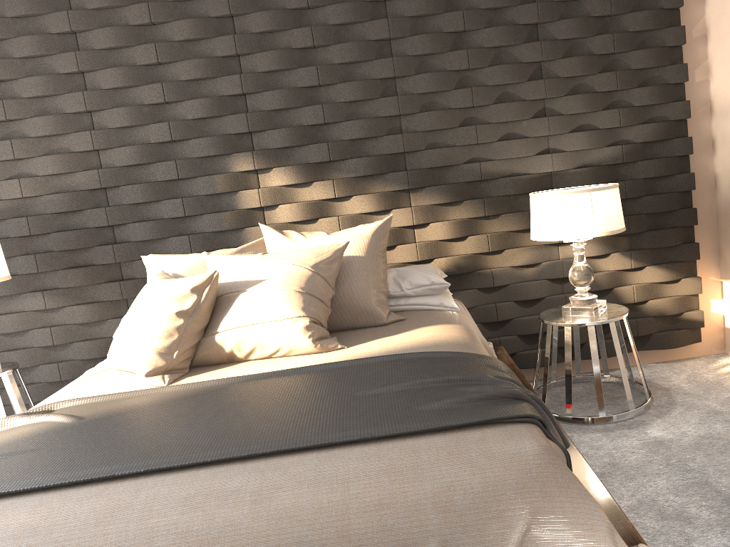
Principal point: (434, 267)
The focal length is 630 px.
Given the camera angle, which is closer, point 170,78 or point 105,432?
point 105,432

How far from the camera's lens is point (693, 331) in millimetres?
3671

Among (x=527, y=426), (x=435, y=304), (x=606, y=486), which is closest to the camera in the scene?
(x=527, y=426)

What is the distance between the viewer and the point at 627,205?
3.55 metres

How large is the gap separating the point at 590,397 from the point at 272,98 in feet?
7.54

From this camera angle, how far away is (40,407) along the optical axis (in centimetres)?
207

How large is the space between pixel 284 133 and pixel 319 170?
0.85 ft

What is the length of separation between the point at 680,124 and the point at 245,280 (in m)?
2.51

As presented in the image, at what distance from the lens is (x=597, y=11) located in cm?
337

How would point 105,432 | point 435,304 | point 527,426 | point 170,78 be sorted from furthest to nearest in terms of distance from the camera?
point 170,78
point 435,304
point 105,432
point 527,426

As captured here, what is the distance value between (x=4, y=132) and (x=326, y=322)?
2132 mm

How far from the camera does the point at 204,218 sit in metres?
3.36

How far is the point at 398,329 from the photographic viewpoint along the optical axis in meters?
2.66

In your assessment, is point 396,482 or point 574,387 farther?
point 574,387

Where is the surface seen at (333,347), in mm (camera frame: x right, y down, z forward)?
(-390, 312, 2424)

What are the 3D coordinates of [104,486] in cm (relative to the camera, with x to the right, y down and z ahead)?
(-80, 53, 152)

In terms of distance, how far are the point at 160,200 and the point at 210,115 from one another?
530mm

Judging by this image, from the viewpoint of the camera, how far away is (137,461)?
5.17 feet

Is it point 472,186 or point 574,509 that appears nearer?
point 574,509

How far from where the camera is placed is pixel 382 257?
2.90m

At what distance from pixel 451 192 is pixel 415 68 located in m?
0.69

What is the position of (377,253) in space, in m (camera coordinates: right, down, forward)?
(-0.26, -0.06, 2.87)

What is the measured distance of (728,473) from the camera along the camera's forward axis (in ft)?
7.79
